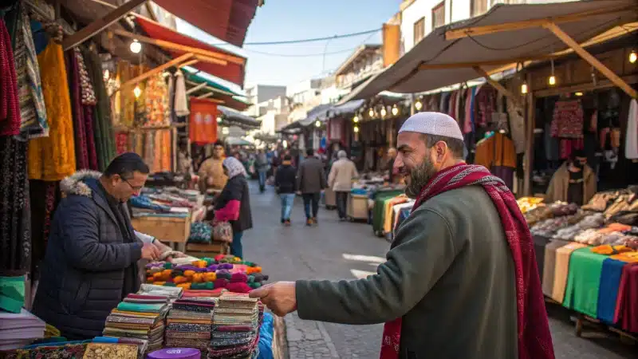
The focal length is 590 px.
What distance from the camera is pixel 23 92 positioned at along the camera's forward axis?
389cm

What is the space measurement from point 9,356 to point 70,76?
3000mm

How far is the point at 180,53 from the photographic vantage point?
32.2ft

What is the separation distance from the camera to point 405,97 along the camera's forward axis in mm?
15570

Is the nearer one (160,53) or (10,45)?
(10,45)

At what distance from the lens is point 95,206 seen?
3.79 m

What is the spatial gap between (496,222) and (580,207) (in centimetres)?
780

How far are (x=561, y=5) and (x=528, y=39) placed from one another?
1790mm

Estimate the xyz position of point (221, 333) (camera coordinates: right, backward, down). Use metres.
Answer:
(-0.53, -3.20, 0.83)

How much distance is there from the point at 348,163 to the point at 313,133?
17831 millimetres

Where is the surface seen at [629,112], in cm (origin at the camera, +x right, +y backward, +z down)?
(418, -795, -91)

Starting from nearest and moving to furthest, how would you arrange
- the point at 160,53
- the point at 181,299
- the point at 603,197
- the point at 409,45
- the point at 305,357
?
the point at 181,299 → the point at 305,357 → the point at 603,197 → the point at 160,53 → the point at 409,45

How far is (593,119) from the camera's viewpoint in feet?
31.1

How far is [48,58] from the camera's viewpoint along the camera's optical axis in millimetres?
4770

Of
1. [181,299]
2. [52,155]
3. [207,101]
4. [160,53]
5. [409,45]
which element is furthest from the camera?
[409,45]

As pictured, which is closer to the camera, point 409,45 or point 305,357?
point 305,357

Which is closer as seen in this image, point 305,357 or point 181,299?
point 181,299

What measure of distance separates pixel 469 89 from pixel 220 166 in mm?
5351

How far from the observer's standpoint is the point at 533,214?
8.59m

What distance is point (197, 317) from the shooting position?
3188 millimetres

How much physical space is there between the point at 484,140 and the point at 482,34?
14.6 ft

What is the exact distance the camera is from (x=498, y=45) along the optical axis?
7.75 metres

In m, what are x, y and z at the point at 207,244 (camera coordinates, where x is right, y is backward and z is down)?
(-1.55, -8.25, 0.91)
